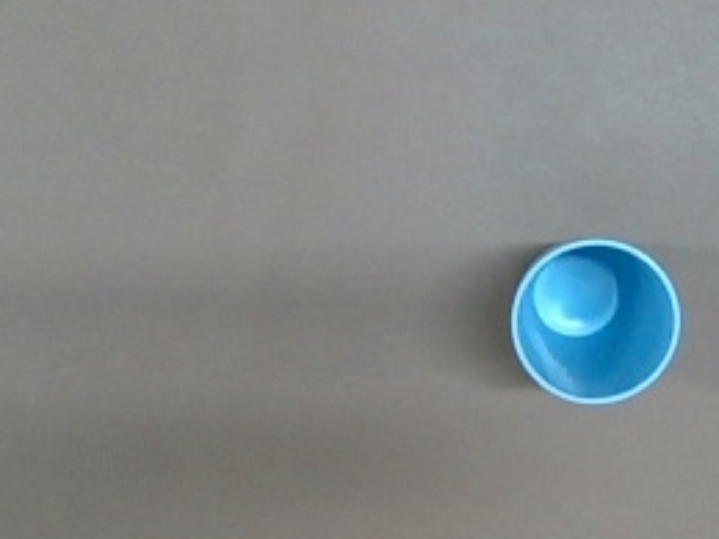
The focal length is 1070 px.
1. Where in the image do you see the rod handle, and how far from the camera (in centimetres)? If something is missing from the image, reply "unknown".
unknown
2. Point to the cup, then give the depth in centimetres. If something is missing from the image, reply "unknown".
595,324, 59.2 cm
